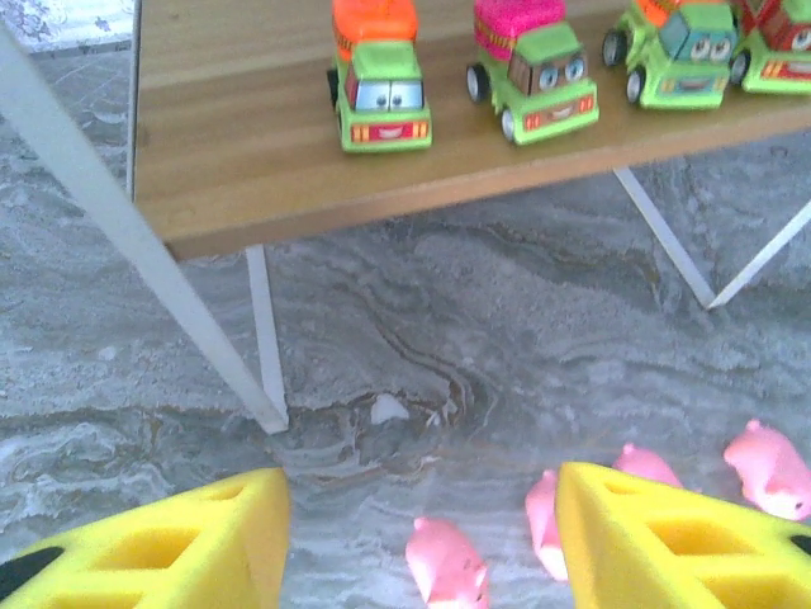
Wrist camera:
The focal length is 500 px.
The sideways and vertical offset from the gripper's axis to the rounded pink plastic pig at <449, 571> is 1.5cm right and 13.2cm down.
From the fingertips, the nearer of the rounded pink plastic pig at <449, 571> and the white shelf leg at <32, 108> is the white shelf leg.
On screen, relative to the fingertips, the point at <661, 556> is lower.
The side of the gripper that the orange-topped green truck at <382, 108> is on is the left.
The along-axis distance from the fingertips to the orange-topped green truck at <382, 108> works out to 9.3cm.
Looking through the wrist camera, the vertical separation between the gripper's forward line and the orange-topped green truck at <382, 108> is 6.1cm up.
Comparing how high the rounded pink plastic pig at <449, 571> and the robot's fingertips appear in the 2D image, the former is lower.
